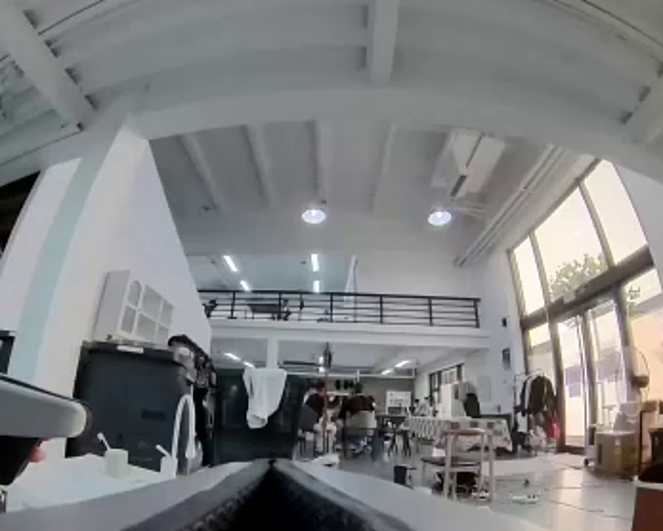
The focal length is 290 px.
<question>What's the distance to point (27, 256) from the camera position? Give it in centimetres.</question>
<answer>About 136.5 centimetres.</answer>
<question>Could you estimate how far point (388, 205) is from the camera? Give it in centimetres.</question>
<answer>About 738.2 centimetres.</answer>
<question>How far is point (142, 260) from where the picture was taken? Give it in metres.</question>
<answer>About 2.803 metres.</answer>
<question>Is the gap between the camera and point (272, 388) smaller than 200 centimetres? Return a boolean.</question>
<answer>True</answer>
